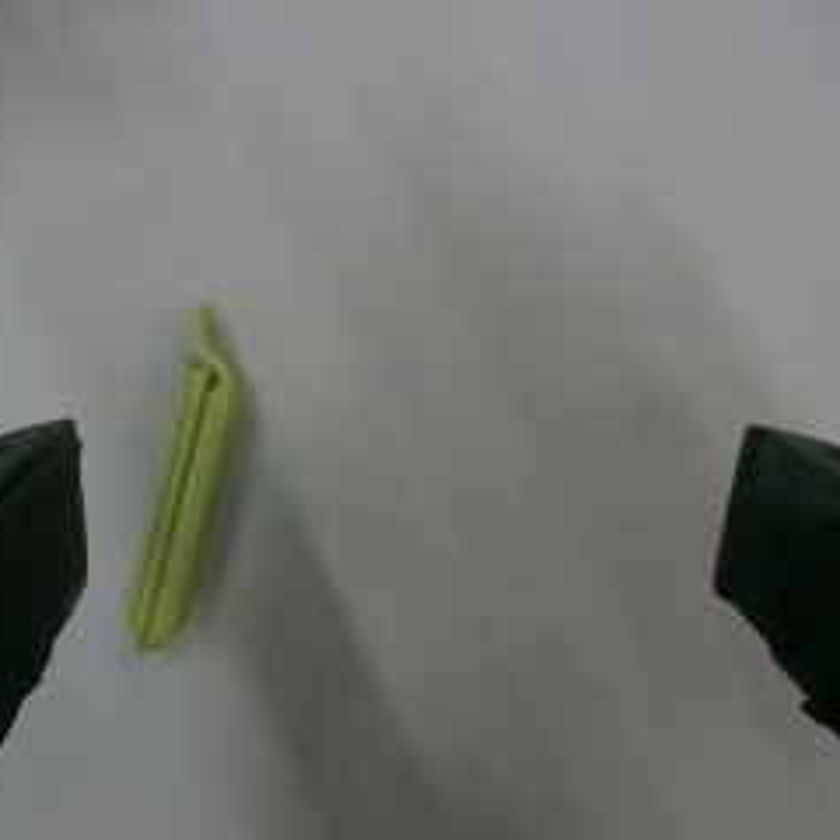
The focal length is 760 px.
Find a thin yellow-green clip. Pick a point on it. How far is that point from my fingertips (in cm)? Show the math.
Where the fingertips would meet: pixel (384, 463), depth ~ 11.2 cm
Thin yellow-green clip: pixel (208, 383), depth ~ 14.9 cm
Ahead = object depth - fingertip depth = 14.9 - 11.2 = 3.7 cm
Right of the fingertips ~ -3.2 cm
Down from the fingertips ~ -1.4 cm
Distance = sqrt(ahead**2 + right**2 + down**2) = sqrt(3.7**2 + (-3.2)**2 + (-1.4)**2) = 5.1 cm
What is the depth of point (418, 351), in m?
0.16
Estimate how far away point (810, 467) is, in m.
0.08
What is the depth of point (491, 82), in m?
0.17
